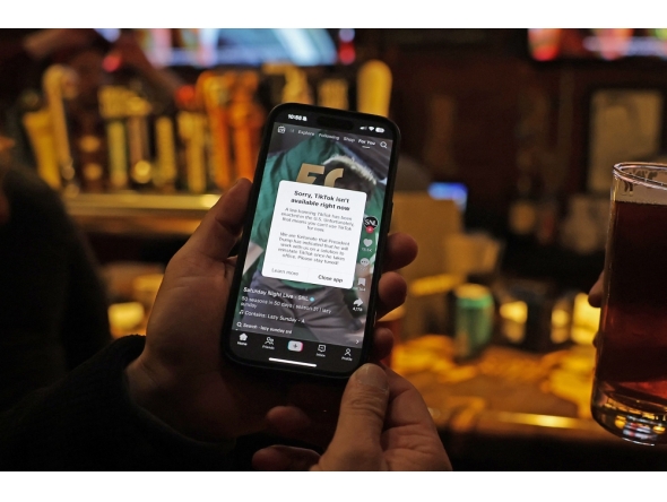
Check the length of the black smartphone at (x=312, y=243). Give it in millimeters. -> Around 150 millimeters
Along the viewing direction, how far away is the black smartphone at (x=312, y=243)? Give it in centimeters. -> Around 57.2 centimeters
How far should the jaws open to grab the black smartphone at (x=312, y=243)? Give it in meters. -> Around 0.080 meters
